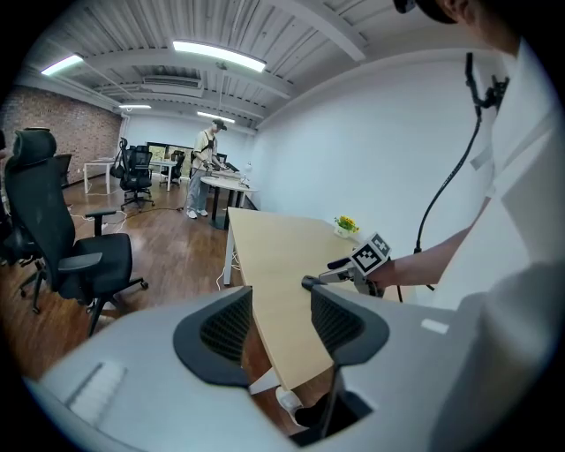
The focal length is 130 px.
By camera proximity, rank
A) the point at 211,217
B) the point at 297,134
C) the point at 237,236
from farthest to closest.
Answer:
the point at 211,217 → the point at 297,134 → the point at 237,236

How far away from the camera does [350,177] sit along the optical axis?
1.207 metres

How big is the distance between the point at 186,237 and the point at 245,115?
5.354 metres

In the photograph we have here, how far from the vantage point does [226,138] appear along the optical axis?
474.5 cm

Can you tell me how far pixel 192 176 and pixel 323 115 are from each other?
2.229 meters

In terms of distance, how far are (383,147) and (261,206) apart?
106.69 inches

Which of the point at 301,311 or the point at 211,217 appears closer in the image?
the point at 301,311

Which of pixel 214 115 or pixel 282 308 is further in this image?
pixel 214 115

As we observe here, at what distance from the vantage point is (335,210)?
1.344 metres

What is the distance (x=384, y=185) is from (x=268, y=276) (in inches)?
43.86

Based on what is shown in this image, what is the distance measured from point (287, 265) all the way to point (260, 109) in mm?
4834

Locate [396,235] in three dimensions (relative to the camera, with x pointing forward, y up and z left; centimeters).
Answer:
(80.9, -8.0, -84.4)

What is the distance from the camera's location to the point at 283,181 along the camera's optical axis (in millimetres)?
2374

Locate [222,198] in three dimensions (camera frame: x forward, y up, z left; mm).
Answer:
(3882, 816, 1854)

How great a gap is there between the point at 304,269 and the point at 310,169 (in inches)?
62.09

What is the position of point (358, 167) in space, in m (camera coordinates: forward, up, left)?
(1.122, 0.550, -0.730)

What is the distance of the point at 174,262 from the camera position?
3.760 ft

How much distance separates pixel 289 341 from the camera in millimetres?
238

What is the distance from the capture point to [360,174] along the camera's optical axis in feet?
3.621

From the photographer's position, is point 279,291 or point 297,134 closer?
point 279,291

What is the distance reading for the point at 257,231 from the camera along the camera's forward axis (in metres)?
0.717

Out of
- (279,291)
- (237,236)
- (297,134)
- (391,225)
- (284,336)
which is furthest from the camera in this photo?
(297,134)

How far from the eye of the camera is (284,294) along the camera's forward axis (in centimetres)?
37.1
